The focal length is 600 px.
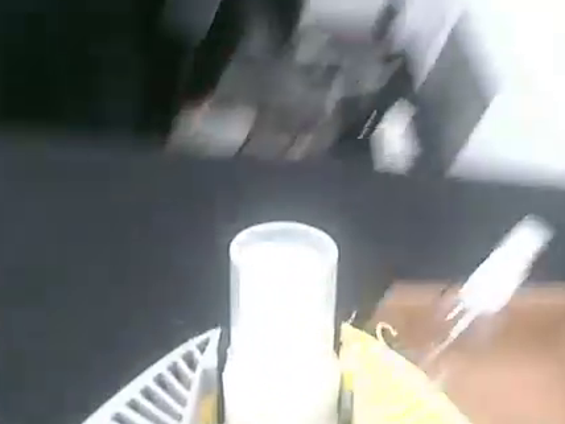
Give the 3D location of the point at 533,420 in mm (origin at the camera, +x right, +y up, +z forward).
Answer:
(178, -147, 414)

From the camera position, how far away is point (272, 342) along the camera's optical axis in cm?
10.7

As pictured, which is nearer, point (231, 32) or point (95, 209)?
point (95, 209)

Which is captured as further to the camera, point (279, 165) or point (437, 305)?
point (279, 165)

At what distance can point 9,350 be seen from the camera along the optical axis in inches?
15.31

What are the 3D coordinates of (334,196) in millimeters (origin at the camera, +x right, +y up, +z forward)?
(47, 14, 537)

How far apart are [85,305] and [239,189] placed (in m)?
0.168

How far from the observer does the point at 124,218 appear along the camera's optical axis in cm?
48.2

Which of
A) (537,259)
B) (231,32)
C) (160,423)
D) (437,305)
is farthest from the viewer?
(231,32)

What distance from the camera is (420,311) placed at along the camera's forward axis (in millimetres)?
407

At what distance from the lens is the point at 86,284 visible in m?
0.434

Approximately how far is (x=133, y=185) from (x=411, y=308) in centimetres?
25.2

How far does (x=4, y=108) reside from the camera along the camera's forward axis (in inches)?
28.14

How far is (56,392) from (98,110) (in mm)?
463

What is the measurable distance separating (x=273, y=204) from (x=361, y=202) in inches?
3.14

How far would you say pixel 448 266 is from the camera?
1.661 ft

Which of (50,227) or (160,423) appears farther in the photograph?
(50,227)

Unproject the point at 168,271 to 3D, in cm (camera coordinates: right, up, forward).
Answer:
(-8.6, -4.5, 45.7)

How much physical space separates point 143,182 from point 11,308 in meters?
0.151

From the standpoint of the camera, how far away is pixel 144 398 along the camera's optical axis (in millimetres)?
99

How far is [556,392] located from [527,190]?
230 millimetres

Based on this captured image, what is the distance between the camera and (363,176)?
56.4 centimetres

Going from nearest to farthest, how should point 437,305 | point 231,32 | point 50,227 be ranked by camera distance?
point 437,305 < point 50,227 < point 231,32
